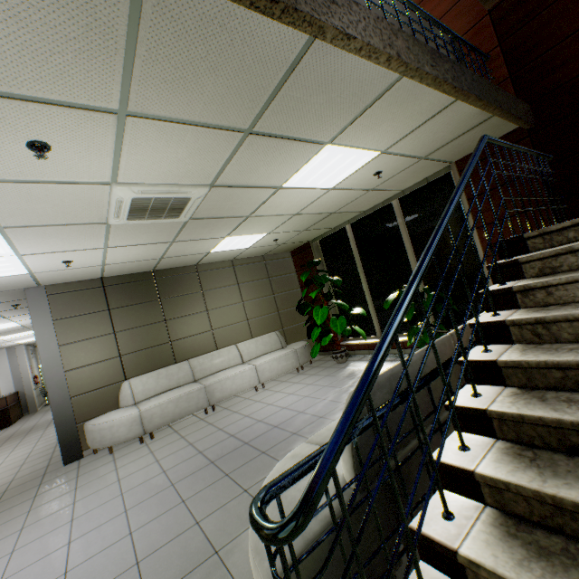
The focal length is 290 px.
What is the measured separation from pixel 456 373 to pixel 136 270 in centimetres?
619

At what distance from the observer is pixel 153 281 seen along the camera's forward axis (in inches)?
260

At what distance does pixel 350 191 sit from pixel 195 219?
2.59 m

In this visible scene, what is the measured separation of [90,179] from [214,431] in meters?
4.06

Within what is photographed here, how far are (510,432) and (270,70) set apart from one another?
8.67ft

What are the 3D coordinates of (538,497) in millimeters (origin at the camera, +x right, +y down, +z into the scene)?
(1011, 842, 1174)

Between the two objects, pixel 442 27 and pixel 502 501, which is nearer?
pixel 502 501

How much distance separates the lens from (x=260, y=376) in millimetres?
6652

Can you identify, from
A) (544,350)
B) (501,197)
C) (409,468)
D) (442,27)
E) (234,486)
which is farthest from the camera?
(442,27)

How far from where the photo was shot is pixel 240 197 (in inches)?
156

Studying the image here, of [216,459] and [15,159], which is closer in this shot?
[15,159]

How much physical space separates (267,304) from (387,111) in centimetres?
593

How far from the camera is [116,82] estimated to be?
178cm

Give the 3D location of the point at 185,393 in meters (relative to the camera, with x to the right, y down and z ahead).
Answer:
(-2.05, 2.05, 5.73)

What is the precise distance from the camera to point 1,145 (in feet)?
6.57

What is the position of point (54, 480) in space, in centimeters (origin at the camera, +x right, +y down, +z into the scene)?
(-372, 303, 459)

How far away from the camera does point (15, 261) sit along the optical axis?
4043 millimetres

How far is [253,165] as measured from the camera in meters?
3.20

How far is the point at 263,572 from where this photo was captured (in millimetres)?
1288

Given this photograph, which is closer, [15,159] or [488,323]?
[488,323]

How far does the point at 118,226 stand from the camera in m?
3.82

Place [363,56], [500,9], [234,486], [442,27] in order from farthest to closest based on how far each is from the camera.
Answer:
[500,9], [442,27], [234,486], [363,56]

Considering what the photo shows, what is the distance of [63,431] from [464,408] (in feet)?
21.3
